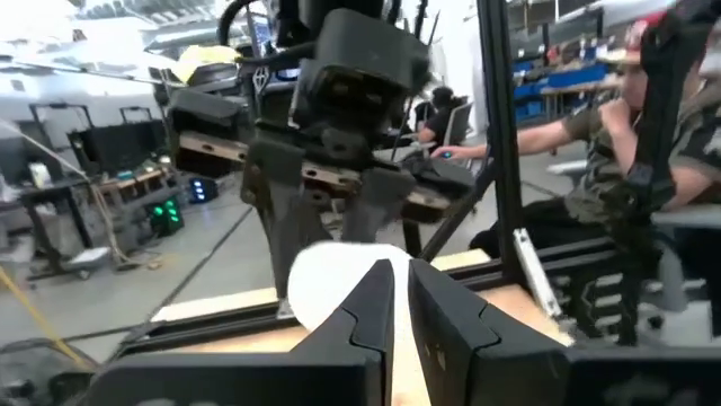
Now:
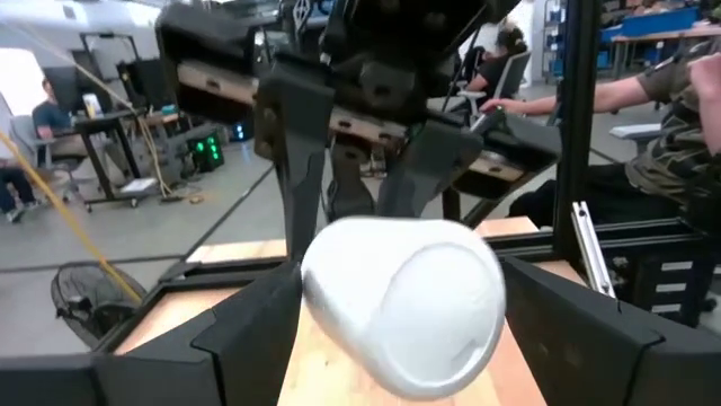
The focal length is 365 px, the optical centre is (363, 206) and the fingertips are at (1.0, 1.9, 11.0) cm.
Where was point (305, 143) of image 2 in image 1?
[283, 189]
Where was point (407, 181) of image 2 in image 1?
[362, 213]
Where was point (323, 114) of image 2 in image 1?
[296, 166]
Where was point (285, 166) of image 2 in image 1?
[268, 208]
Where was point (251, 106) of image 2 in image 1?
[241, 163]
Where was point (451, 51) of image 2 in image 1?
[385, 117]
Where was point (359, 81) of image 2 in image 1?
[322, 141]
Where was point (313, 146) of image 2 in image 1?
[289, 191]
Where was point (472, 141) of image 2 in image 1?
[407, 180]
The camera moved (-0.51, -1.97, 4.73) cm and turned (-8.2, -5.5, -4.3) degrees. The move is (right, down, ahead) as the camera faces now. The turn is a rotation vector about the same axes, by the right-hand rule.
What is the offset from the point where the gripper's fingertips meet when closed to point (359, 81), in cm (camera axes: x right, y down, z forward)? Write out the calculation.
Match in image 1: (322, 141)
Lens distortion: small
With the camera's turn undone = (322, 141) rotated by (8.2, 5.5, 4.3) degrees = (364, 84)
Disparity in x = 364 − 359 = 5 px, too small to triangulate
Depth ≈ 15.9 cm
Right of the camera = (x − centre x) × depth ÷ focal length = (359 − 363) × 15.9 ÷ 365 = -0.2 cm
Down from the camera = (y − centre y) × depth ÷ focal length = (81 − 206) × 15.9 ÷ 365 = -5.4 cm
Offset = (right, down, depth) − fingertips = (-0.2, -5.4, 15.9) − (1.0, 1.9, 11.0) = (-1.2, -7.3, 4.9) cm
Would closing now pinch that exact spot? no
